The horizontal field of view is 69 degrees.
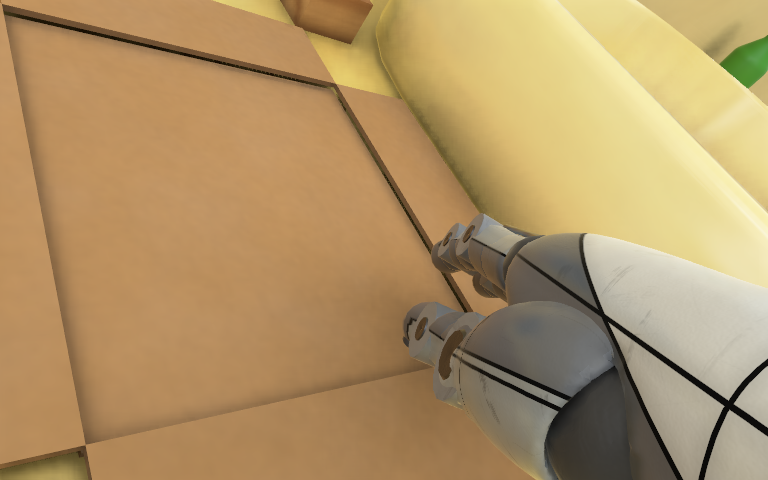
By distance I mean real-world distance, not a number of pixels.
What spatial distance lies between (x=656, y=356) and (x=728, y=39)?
50.32 inches

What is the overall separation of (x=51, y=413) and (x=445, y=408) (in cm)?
13.8

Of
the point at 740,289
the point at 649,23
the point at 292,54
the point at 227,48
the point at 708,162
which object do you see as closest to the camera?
the point at 740,289

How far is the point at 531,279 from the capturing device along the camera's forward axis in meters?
0.12

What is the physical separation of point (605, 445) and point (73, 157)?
21.0cm

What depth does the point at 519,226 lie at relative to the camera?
0.34 meters

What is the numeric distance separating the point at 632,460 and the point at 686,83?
2.859 feet

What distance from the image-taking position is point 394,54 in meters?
0.43

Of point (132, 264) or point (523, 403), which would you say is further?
point (132, 264)

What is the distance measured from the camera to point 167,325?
0.19 metres

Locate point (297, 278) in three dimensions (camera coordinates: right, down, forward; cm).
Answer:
(-3.6, 1.6, 23.6)

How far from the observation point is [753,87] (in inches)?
52.56

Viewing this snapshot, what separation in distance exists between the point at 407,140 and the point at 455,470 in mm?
217

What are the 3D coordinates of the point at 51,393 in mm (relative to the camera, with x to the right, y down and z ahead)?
(-89, 41, 151)

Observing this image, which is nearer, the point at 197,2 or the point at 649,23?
the point at 197,2

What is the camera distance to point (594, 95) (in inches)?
12.06

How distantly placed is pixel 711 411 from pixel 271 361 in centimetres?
16.1

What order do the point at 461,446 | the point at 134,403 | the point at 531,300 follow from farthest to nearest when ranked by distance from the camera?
the point at 461,446 > the point at 134,403 > the point at 531,300

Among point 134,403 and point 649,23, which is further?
point 649,23

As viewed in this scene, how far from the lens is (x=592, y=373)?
8.1cm

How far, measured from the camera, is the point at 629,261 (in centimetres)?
9.7

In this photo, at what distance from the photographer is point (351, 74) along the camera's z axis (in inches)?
15.89

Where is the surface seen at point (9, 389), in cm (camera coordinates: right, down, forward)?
(-9.7, 3.9, 14.6)
